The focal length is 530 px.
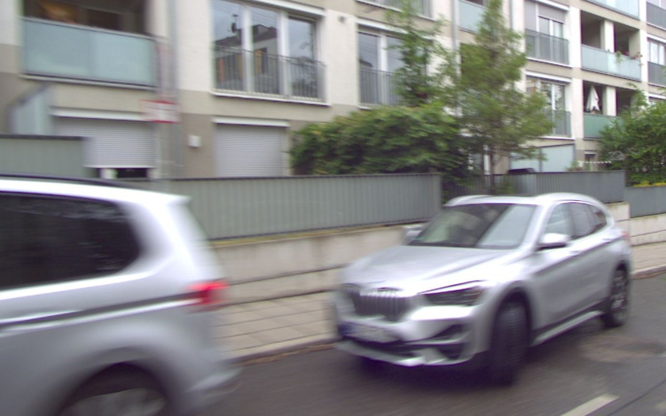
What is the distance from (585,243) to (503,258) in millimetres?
1541

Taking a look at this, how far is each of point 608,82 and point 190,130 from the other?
1859 centimetres

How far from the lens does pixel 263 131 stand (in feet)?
42.3

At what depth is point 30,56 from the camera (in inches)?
406

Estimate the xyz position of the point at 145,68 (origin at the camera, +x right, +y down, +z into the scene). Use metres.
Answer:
(-3.81, -2.78, 11.42)

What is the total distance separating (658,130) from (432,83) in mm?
11883

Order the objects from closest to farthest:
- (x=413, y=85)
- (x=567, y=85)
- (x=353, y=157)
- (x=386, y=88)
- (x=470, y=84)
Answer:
1. (x=353, y=157)
2. (x=470, y=84)
3. (x=413, y=85)
4. (x=386, y=88)
5. (x=567, y=85)

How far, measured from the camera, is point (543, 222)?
5098 mm

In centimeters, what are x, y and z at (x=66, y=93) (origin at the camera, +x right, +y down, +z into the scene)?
(-496, -208, 1063)

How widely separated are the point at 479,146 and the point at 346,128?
135 inches

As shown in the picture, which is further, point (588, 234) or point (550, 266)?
point (588, 234)

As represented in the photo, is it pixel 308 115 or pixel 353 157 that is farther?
pixel 308 115

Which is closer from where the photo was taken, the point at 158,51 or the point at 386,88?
the point at 158,51

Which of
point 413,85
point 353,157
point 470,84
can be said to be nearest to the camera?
point 353,157

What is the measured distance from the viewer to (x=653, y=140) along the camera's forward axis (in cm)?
1966

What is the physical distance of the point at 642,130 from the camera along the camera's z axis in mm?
19953

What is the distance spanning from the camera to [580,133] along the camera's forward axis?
20437 millimetres

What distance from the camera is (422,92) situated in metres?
13.0

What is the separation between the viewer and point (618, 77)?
2193 centimetres

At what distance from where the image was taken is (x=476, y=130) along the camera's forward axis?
12375 millimetres

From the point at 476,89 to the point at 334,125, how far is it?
3170mm

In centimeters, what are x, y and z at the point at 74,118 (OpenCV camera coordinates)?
(-494, -168, 1090)

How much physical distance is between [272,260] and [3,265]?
526 centimetres
